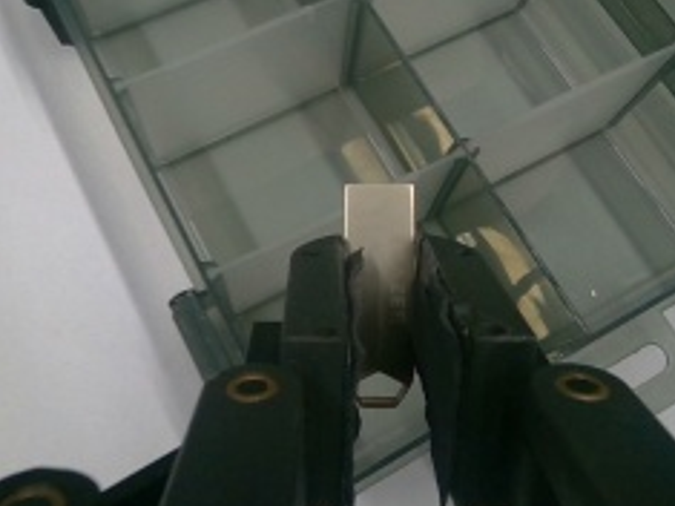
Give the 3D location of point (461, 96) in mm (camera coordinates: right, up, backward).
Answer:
(37, 48, -190)

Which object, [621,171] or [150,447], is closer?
[150,447]

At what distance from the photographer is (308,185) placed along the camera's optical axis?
0.178m

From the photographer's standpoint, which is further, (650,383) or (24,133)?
(24,133)

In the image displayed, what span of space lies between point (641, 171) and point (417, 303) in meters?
0.126

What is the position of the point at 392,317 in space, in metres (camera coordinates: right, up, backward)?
(0.008, -0.010, -0.094)

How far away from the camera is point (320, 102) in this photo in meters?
0.185

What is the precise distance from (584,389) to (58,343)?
0.447ft

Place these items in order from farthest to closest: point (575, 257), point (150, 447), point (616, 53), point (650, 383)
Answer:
point (616, 53) → point (575, 257) → point (150, 447) → point (650, 383)

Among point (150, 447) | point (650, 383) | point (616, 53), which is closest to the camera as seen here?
point (650, 383)

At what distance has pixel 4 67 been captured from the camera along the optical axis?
0.184m

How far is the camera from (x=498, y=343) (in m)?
0.070

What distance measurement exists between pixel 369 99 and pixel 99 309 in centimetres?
9.4

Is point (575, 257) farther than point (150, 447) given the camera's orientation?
Yes

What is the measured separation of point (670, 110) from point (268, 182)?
0.409 ft

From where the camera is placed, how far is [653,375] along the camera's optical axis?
13.5 centimetres

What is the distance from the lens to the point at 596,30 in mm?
199

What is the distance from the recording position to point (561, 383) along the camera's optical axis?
0.220ft

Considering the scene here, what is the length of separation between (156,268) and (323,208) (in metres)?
0.049

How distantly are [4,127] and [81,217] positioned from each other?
3.7cm

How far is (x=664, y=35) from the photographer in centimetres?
15.5

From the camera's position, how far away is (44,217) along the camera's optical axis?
0.171m

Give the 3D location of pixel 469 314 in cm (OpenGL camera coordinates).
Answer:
(1.6, -0.7, -7.4)
